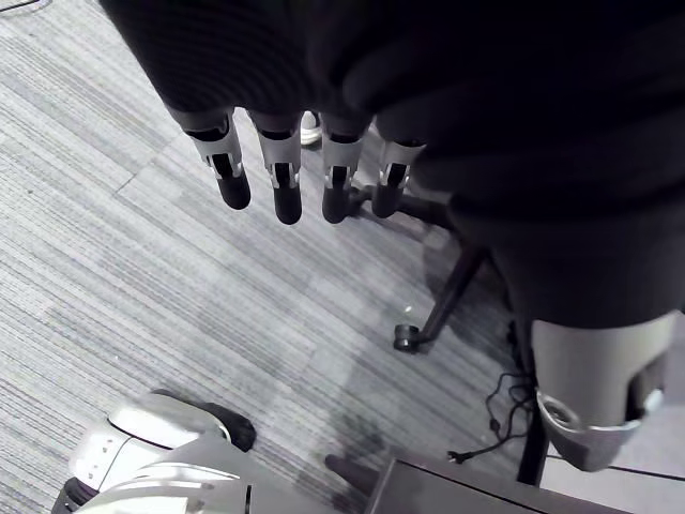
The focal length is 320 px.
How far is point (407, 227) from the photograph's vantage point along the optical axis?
0.81 meters

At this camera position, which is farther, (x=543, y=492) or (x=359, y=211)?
(x=359, y=211)

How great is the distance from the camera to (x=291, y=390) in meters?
0.61

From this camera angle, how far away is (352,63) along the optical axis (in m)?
0.05

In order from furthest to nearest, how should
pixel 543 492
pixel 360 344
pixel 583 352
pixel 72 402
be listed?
1. pixel 360 344
2. pixel 72 402
3. pixel 543 492
4. pixel 583 352

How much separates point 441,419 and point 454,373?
105mm

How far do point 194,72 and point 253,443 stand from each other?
623 mm

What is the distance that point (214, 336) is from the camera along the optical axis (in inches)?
23.15

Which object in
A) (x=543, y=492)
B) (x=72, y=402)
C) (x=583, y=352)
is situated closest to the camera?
(x=583, y=352)

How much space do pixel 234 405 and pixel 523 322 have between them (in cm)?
60.6

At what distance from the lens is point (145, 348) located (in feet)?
1.79

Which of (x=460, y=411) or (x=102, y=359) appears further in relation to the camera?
(x=460, y=411)

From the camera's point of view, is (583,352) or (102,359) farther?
(102,359)

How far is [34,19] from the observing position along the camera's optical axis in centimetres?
61.4

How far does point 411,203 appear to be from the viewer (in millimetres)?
791

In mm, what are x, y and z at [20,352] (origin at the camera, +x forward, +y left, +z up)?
(485, 503, -132)

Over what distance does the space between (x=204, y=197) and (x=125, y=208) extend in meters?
0.14

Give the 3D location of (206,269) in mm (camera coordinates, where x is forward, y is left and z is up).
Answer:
(614, 276, -5)

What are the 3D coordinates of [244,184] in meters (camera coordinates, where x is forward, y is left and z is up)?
(0.150, 0.050, 0.038)

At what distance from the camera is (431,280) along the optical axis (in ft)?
2.61

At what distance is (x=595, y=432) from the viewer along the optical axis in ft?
0.23

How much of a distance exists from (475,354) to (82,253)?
82.7 centimetres

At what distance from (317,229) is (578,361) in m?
0.68
